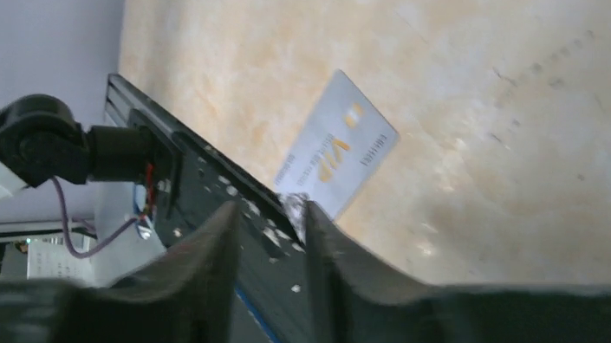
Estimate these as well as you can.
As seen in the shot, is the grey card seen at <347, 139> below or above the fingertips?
above

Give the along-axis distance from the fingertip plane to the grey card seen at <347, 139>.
4.7 cm

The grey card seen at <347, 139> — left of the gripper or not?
no

